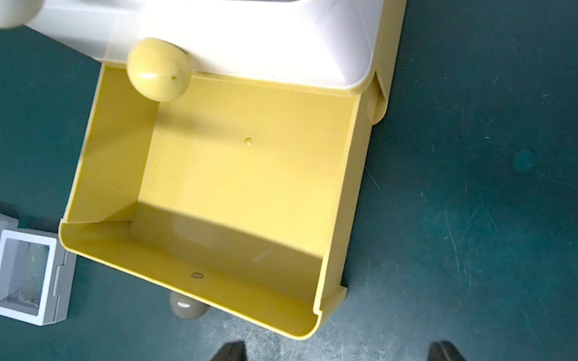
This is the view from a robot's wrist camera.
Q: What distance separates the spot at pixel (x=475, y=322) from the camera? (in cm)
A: 20.0 centimetres
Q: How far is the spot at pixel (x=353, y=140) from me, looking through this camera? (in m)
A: 0.188 metres
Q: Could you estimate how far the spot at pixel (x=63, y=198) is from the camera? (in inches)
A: 13.5 inches
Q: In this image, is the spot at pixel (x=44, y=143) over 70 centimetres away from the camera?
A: no
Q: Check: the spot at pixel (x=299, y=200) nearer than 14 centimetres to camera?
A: no
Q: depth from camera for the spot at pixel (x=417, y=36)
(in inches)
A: 9.3 inches
